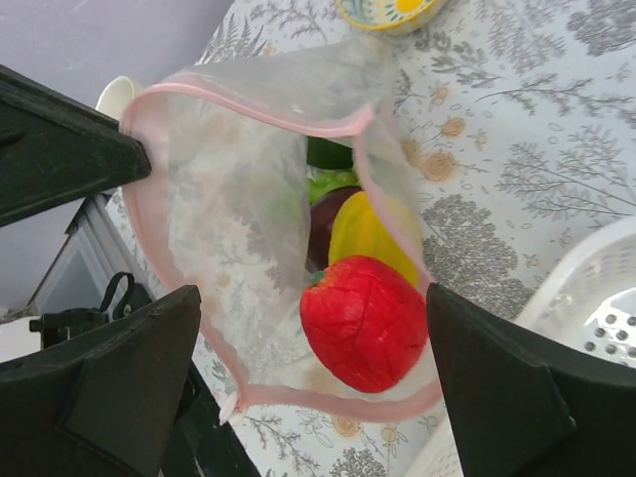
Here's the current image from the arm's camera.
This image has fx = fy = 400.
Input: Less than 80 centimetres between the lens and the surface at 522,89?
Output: yes
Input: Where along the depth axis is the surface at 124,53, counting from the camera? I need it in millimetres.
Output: 572 millimetres
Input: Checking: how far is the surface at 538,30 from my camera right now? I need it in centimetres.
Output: 34.8 centimetres
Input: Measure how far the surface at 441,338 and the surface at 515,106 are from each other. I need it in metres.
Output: 0.290 metres
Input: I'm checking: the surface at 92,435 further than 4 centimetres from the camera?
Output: yes
